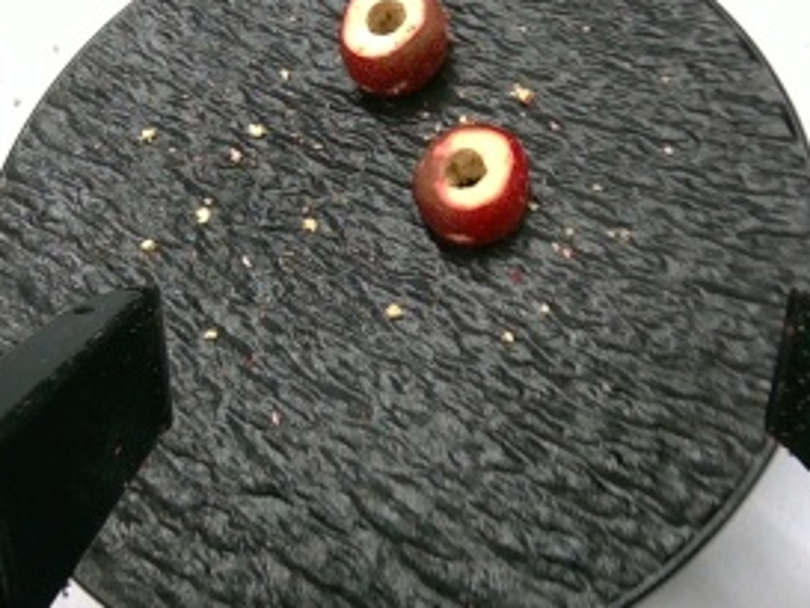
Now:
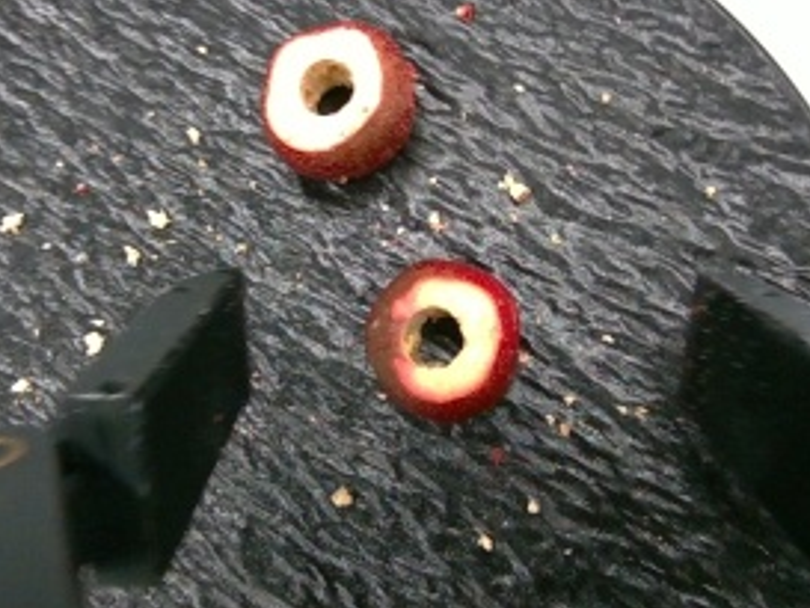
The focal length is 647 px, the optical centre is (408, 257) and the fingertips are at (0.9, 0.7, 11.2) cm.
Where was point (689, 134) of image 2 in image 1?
[646, 46]
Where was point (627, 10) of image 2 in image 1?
out of view
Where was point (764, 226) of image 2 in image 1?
[705, 96]
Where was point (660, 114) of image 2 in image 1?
[624, 35]
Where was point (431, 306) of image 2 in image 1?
[462, 149]
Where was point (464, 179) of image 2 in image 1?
[484, 91]
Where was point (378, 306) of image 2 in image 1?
[423, 154]
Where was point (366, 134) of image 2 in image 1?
[414, 44]
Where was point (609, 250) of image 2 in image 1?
[595, 134]
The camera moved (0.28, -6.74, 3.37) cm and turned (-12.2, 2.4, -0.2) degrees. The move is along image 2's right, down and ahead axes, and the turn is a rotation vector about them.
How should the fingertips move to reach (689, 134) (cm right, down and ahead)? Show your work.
Match in image 1: (646, 46)
Lens distortion: small
Without the rotation = (646, 46) rotated by (12.2, -2.4, 0.2) degrees = (639, -115)
Disparity in y = -115 - 134 = -249 px
Pixels from centre = -115 - 257 = -372 px
Depth = (focal length * move down - pixels from centre * move ahead) / disparity = (647 * (-6.74) - (-372) * 3.37) / (-249) = (-4360.78 - (-1253.64)) / (-249) = -3107.14 / (-249) = 12.5 cm
Right of the camera = (x - centre x) * depth / focal length = (689 - 408) * 12.5 / 647 = 5.4 cm
Down from the camera = (y - centre y) * depth / focal length = (134 - 257) * 12.5 / 647 = -2.4 cm
Offset = (right, down, depth) - fingertips = (5.4, -2.4, 12.5) - (0.9, 0.7, 11.2) = (4.5, -3.1, 1.3) cm
Between the fingers? no
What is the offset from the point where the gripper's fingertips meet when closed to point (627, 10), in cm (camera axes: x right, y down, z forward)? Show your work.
Match in image 1: out of view, so can't triangulate
Estimated depth: about 12.8 cm
Right of the camera = (x - centre x) * depth / focal length = (627 - 408) * 12.8 / 647 = 4.3 cm
Down from the camera = (y - centre y) * depth / focal length = (10 - 257) * 12.8 / 647 = -4.9 cm
Offset = (right, down, depth) - fingertips = (4.3, -4.9, 12.8) - (0.9, 0.7, 11.2) = (3.4, -5.6, 1.6) cm
Between the fingers? no
